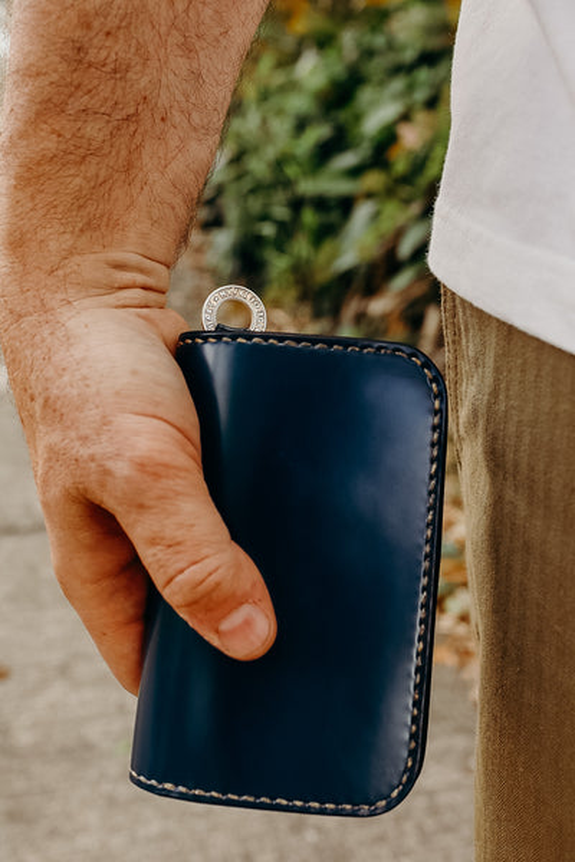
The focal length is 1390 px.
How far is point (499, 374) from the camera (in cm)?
41.7
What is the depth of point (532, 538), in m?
0.415
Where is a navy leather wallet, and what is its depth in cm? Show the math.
Pixel: (321, 571)
Edge pixels: (278, 808), (338, 338)
Apparent span = √((338 - 278)² + (808 - 338)²) = 474 px
Real span ≈ 15.0 cm
Distance from the camera = focal length × real span / apparent span = 1390 × 15.0 / 474 = 44.0 cm
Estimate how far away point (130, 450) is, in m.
0.419
